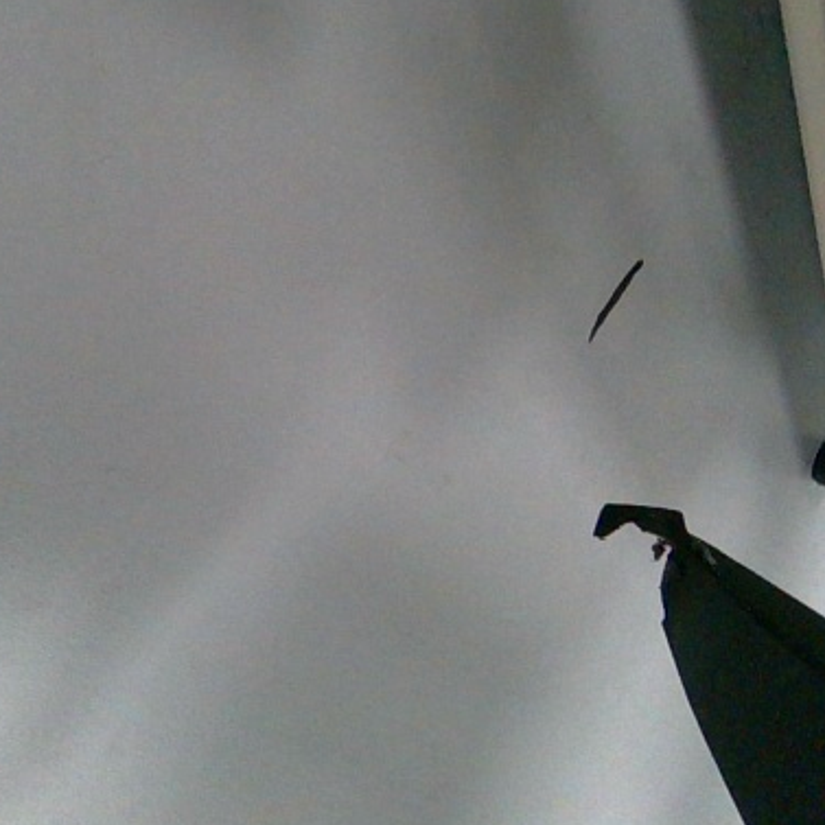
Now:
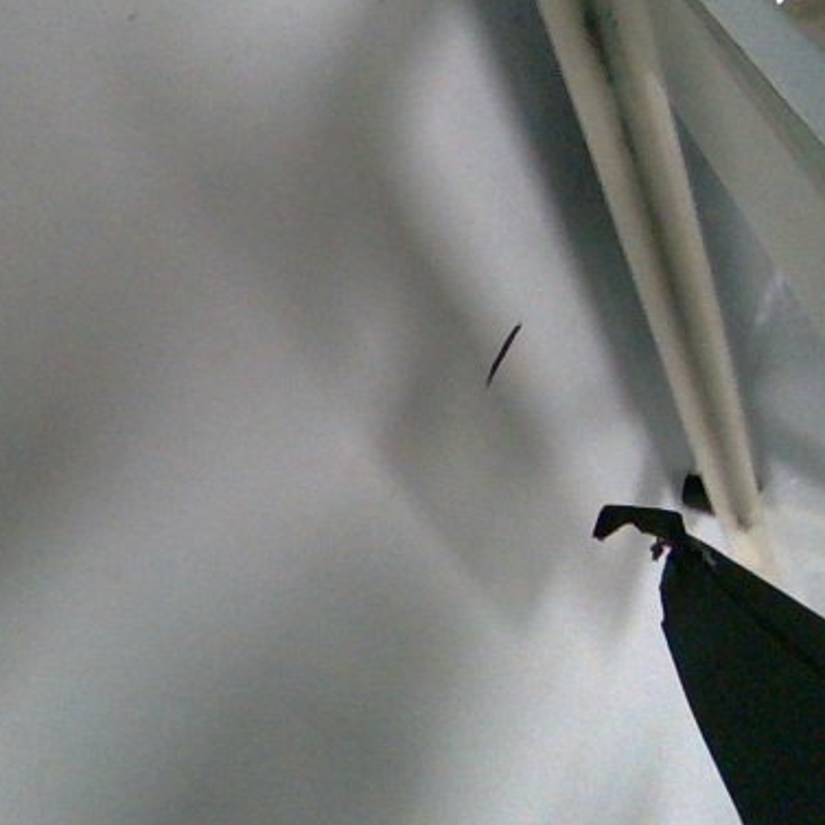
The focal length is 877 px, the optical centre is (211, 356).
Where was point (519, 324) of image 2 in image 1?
[642, 261]
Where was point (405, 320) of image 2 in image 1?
[491, 250]
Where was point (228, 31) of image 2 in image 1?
out of view
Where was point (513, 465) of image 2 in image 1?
[609, 440]
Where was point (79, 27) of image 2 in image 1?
out of view
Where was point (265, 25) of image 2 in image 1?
out of view
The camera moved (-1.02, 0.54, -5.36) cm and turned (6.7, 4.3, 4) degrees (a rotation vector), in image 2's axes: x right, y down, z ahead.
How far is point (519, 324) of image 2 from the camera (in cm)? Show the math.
Match in image 1: (642, 261)
Lens distortion: small
Without the rotation = (642, 261) rotated by (-6.7, -4.3, -4) degrees = (556, 339)
Parallax in x = 556 − 519 = 37 px
Pixels from centre = 556 − 211 = 345 px
Depth = (focal length × move right − pixels from centre × move ahead) ÷ parallax = (877 × (-1.02) − 345 × (-5.36)) ÷ 37 = (-894.54 − (-1849.2)) ÷ 37 = 954.66 ÷ 37 = 25.8 cm
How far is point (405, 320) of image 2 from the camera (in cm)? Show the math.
Match in image 1: (491, 250)
Lens distortion: small
Without the rotation = (491, 250) rotated by (-6.7, -4.3, -4) degrees = (414, 338)
Parallax in y = 338 − 320 = 18 px
Pixels from centre = 338 − 356 = -18 px
Depth = (focal length × move down − pixels from centre × move ahead) ÷ parallax = (877 × 0.54 − (-18) × (-5.36)) ÷ 18 = (473.58 − 96.48) ÷ 18 = 377.1 ÷ 18 = 21.0 cm
